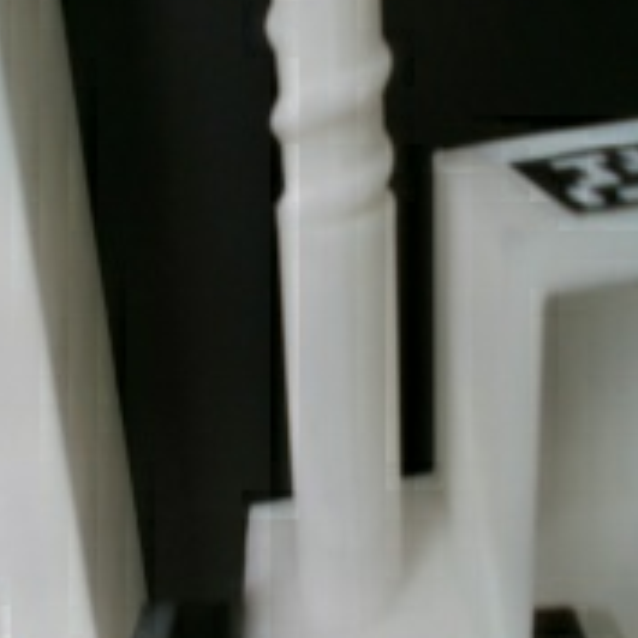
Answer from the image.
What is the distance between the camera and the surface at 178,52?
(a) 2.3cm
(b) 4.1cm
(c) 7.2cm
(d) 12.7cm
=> (d)
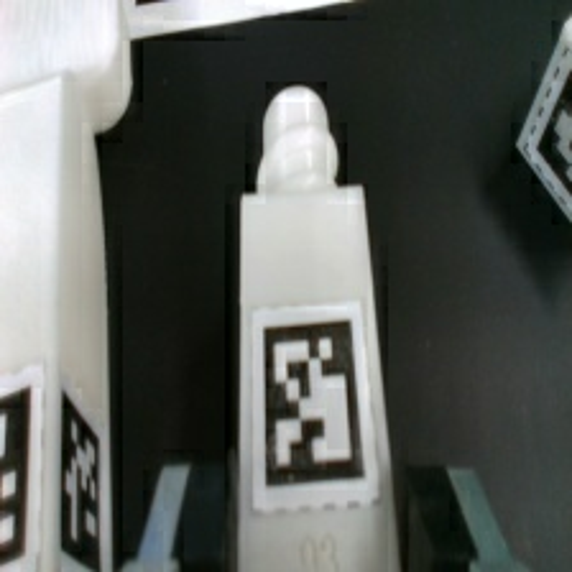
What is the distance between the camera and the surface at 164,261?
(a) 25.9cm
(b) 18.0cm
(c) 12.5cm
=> (c)
